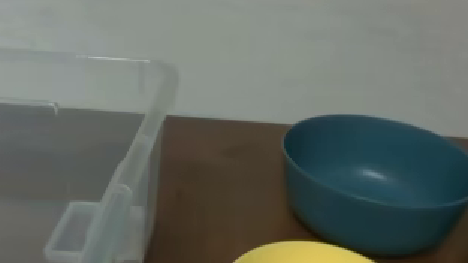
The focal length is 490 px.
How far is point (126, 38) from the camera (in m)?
0.56
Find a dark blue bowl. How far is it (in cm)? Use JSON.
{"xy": [385, 183], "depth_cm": 48.8}
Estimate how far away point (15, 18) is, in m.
0.55
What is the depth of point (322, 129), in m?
0.48
